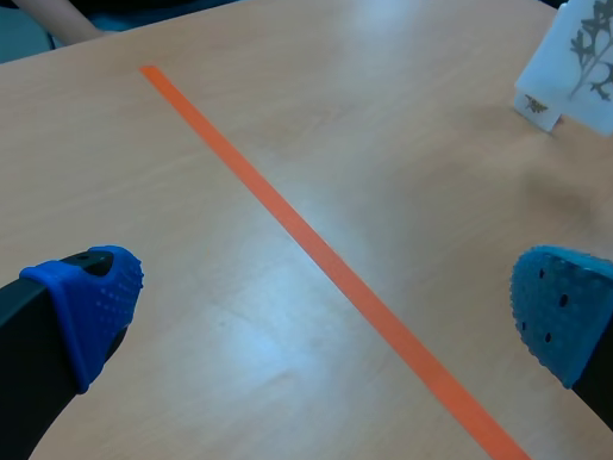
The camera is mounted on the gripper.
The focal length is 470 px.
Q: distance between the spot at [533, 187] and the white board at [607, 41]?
0.138 meters
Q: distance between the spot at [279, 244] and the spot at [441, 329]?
0.145 meters
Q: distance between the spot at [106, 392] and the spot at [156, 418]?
0.040 meters
